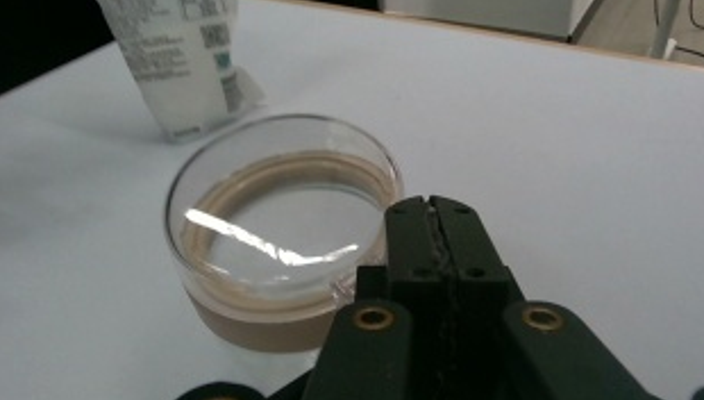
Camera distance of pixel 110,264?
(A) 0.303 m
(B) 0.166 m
A
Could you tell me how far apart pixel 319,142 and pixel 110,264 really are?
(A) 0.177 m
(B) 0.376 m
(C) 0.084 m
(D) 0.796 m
A
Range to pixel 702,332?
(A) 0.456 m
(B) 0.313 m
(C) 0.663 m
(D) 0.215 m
D
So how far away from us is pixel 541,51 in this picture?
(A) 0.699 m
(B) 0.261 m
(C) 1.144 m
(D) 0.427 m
D
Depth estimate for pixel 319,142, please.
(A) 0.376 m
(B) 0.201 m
B
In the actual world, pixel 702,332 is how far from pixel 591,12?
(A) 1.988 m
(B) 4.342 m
A
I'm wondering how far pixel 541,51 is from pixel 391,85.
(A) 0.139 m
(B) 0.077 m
A
